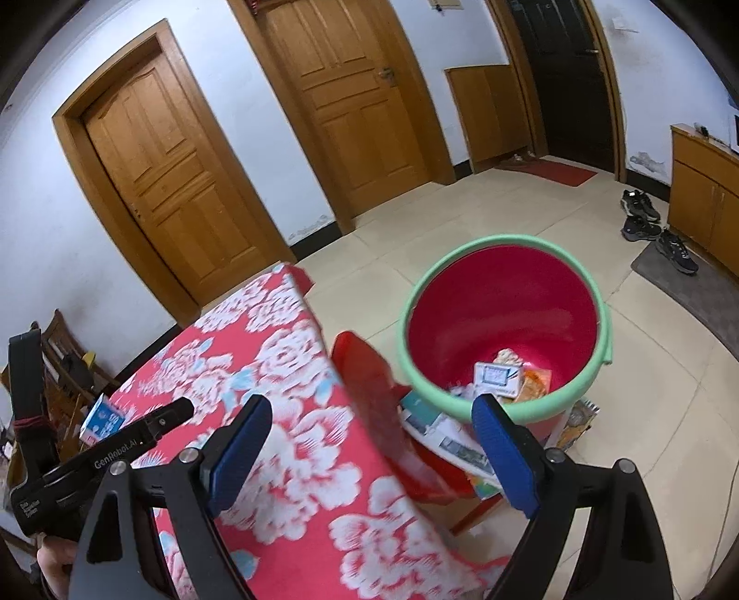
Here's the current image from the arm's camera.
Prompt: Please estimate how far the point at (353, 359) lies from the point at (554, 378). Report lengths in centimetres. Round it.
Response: Around 34 cm.

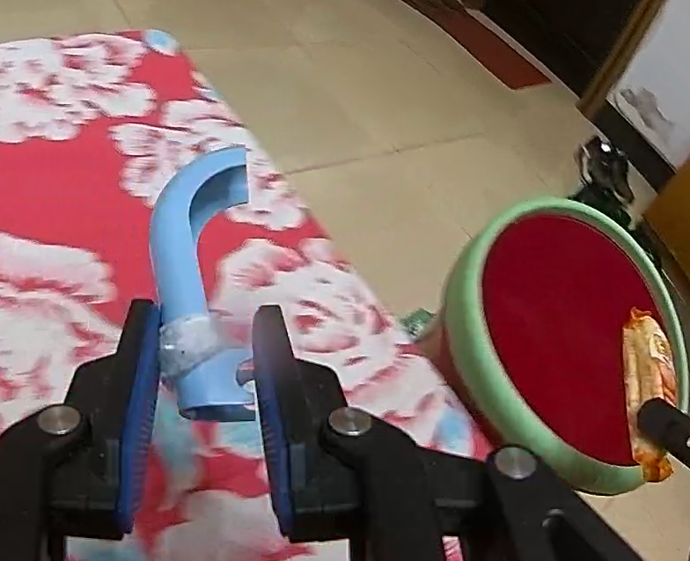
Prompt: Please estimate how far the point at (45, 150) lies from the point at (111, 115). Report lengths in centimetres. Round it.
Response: Around 5 cm.

